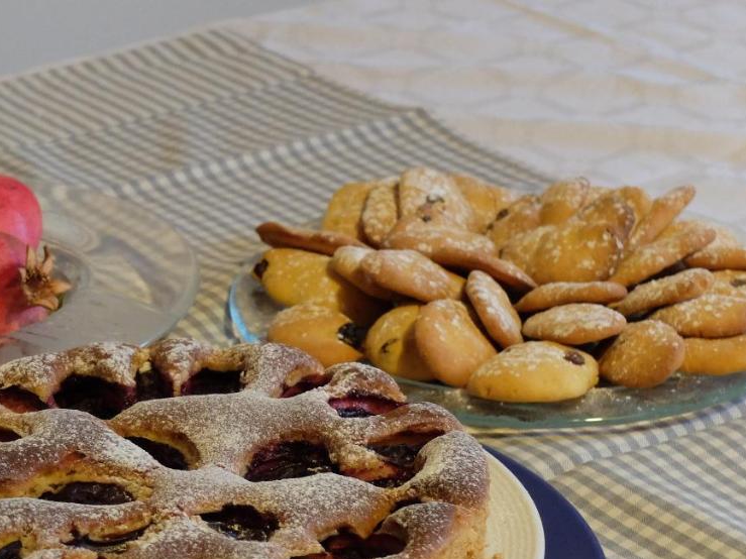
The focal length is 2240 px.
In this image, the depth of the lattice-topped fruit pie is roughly 0.91 meters.
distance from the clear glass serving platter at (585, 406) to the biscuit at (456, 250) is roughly 0.12 meters
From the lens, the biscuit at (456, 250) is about 1.18 meters away.
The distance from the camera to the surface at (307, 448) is 0.98 meters.
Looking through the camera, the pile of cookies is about 1.18 meters away.
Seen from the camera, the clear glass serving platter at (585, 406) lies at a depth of 1.11 meters.
